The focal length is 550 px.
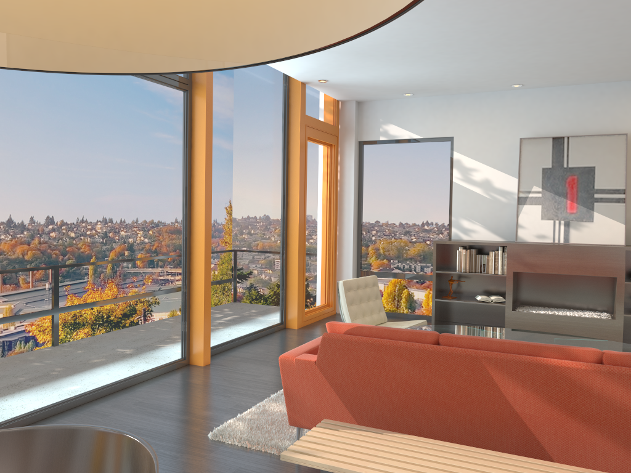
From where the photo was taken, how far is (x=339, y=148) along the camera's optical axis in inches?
322

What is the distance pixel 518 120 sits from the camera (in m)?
7.15

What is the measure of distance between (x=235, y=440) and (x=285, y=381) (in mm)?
597

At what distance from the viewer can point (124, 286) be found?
14.9ft

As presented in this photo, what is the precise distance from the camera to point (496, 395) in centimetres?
270

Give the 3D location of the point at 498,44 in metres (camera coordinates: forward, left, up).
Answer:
(5.30, -1.78, 1.82)

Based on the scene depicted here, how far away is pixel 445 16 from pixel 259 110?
2.54m

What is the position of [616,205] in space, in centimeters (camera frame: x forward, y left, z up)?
(644, -355, 31)

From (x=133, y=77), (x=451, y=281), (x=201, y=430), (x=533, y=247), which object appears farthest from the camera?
(x=451, y=281)

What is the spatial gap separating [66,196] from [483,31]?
3796 millimetres

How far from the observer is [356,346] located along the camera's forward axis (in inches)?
117

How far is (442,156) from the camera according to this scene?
7.66 metres

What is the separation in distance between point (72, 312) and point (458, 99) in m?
5.62

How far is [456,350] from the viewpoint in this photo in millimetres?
2755

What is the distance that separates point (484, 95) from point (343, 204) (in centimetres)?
245

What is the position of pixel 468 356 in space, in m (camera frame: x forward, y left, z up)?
(2.72, -0.76, -0.62)

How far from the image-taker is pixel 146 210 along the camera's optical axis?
475cm

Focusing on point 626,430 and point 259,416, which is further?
point 259,416

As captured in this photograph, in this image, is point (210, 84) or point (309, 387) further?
point (210, 84)

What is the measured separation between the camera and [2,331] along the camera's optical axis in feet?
11.8

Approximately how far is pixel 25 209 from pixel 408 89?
507 centimetres

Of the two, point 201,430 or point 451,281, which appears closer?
point 201,430

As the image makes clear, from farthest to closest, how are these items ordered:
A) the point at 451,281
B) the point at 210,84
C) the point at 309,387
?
the point at 451,281, the point at 210,84, the point at 309,387
